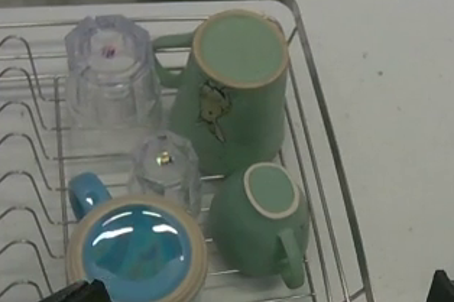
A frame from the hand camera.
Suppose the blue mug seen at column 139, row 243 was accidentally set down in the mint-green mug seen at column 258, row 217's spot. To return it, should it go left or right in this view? left
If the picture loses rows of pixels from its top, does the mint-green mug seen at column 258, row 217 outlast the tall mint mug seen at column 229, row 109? yes
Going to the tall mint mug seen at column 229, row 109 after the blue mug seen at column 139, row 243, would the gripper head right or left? right
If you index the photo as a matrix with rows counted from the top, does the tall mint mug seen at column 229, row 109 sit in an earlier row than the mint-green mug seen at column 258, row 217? yes
